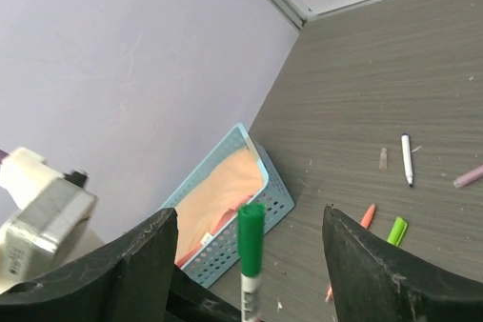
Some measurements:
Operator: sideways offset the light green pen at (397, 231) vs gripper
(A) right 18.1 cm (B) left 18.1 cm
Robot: (A)
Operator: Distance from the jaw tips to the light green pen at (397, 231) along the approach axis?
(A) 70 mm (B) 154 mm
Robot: (B)
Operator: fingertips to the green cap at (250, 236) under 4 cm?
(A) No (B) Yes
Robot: (B)
